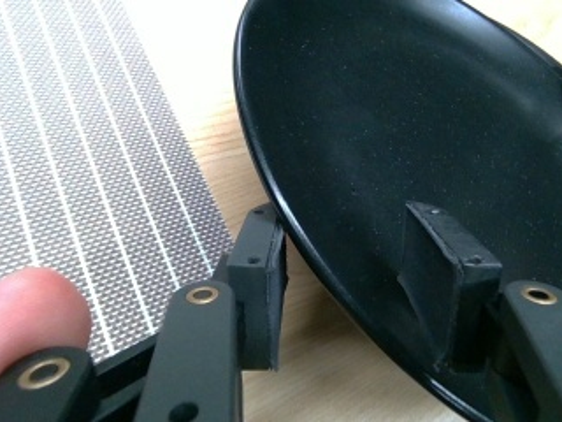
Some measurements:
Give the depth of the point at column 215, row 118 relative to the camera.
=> The depth is 180 millimetres.
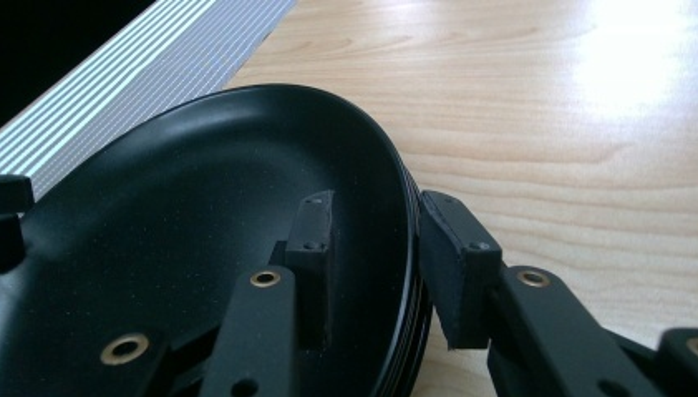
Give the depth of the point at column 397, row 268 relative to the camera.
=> The depth is 100 millimetres.
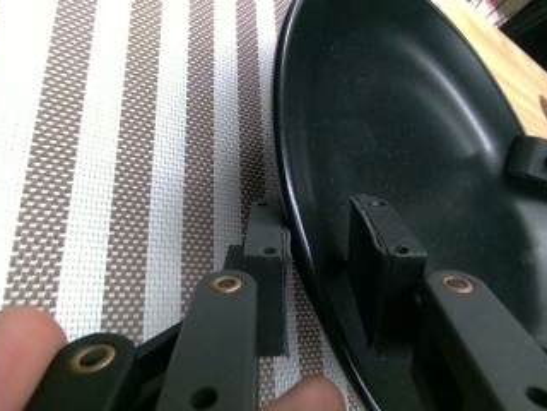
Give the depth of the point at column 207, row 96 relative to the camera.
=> The depth is 147 millimetres.
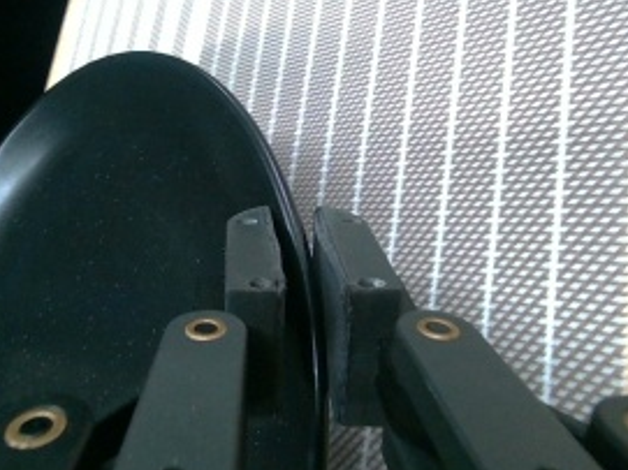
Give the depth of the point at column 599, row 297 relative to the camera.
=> The depth is 107 millimetres.
